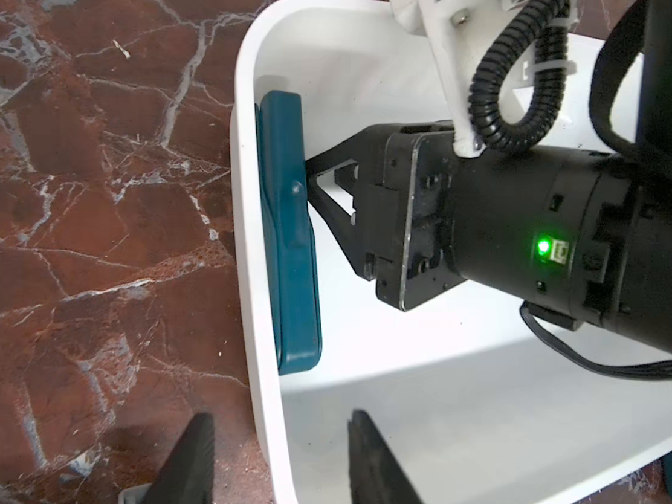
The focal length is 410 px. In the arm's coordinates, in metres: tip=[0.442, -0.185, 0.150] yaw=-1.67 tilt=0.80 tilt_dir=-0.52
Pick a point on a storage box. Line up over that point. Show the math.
Storage box: pixel (247, 219)
Spot straight below the gripper: (182, 365)
Offset right in the image ≈ 0.010 m
Offset up in the image ≈ 0.060 m
Image right, in the arm's axes = (cos(yaw), sin(yaw)) = (cos(-1.67), sin(-1.67)) = (-0.099, -0.995)
Image up, in the arm's axes = (-sin(yaw), cos(yaw)) = (0.995, -0.099)
Move = offset right × image right + offset up × image up = 0.010 × (-0.099, -0.995) + 0.060 × (0.995, -0.099) = (0.059, -0.016) m
New position = tip + move = (0.442, -0.185) + (0.059, -0.016) = (0.501, -0.201) m
Length of the move = √(0.059² + (-0.016)²) = 0.061 m
Lined up to begin with (within 0.02 m)? 0.061 ≥ 0.02, so no
